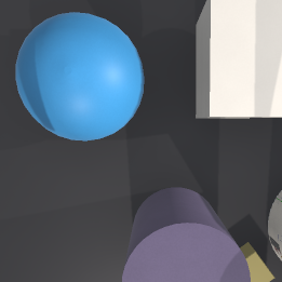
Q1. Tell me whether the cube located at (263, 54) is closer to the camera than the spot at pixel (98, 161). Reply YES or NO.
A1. YES.

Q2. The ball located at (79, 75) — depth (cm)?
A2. About 16.7cm from the camera.

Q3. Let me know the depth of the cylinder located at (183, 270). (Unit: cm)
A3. Approximately 15.1cm.

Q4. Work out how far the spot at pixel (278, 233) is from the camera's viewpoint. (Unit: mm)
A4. It's 208mm away.

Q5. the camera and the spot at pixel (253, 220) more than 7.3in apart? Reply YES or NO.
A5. YES.

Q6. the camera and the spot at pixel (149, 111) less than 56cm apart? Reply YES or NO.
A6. YES.

